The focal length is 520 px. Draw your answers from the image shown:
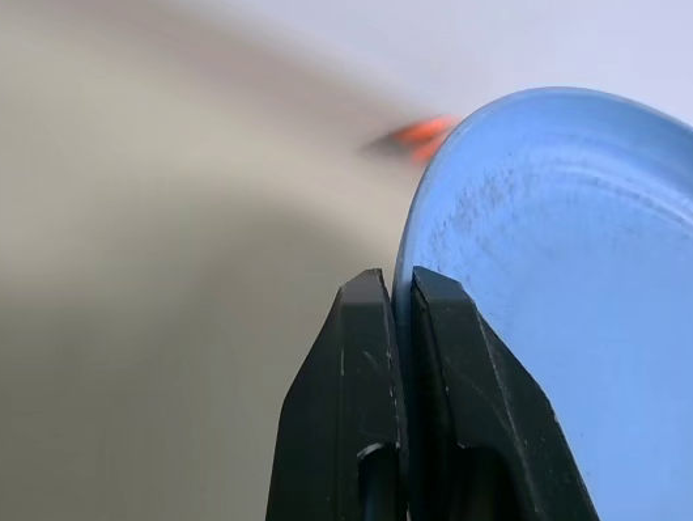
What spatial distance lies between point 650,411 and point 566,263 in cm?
4.5

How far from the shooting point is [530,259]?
148 millimetres

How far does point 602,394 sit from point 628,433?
0.01 m

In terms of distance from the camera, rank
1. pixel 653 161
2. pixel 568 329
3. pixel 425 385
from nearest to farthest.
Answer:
pixel 425 385 → pixel 568 329 → pixel 653 161

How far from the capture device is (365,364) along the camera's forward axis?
0.07m

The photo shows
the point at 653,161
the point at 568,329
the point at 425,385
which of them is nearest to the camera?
the point at 425,385

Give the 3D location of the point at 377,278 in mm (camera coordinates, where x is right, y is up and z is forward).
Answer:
(5, -3, 90)

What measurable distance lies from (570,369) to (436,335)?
0.08 metres

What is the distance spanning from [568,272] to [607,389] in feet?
0.12

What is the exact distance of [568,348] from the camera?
13.7cm

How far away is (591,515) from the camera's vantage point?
2.27 inches

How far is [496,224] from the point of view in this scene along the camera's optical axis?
14.5 centimetres

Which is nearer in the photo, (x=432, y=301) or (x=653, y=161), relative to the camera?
(x=432, y=301)

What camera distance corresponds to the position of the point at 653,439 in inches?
5.20

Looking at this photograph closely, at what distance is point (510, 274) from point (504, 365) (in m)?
0.07

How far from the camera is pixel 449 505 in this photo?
0.211 feet

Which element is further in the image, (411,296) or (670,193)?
(670,193)

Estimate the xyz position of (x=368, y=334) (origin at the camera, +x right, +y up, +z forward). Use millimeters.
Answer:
(3, -10, 74)

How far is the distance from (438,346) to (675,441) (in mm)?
103

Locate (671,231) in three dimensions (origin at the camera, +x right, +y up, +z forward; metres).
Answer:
(0.117, 0.011, 0.184)

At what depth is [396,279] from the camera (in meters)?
0.10

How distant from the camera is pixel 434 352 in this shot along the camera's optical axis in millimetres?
72

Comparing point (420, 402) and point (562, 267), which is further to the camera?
point (562, 267)
